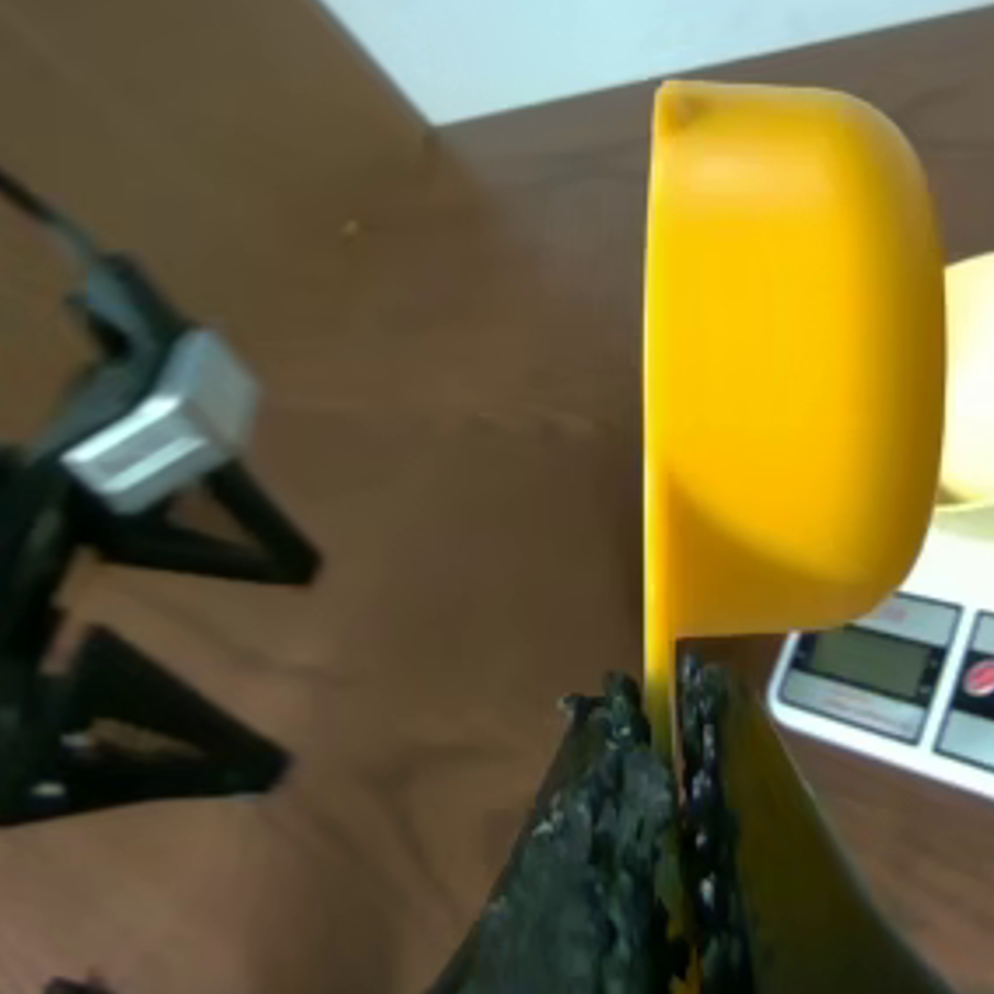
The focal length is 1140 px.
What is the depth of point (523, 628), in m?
0.601
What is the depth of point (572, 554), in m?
0.615
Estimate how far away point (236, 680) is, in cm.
72.6
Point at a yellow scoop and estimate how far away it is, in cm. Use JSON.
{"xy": [792, 376], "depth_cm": 9.8}
